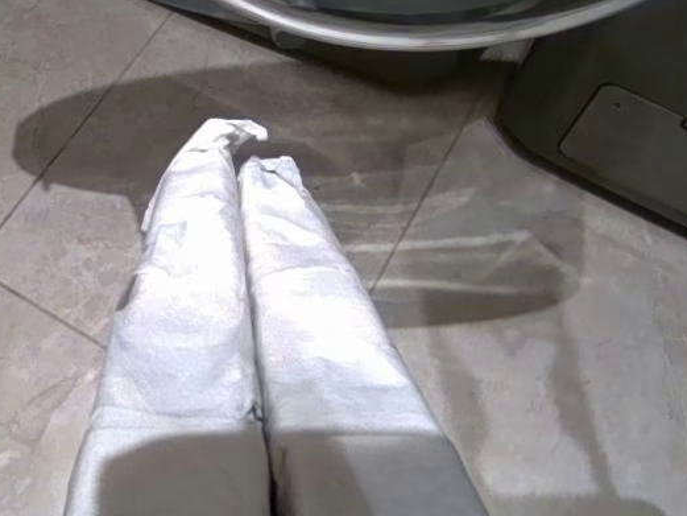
The distance from the camera to the point at (67, 393) is 73.6 cm.
The point at (136, 197) has a depth from the camera of 83.2 cm.
Seen from the camera, the point at (550, 157) lies at a depth of 90.7 cm.
Looking through the camera, the point at (317, 153) is about 89.3 cm away.
The camera is separated from the point at (611, 209) by 92.5 cm.
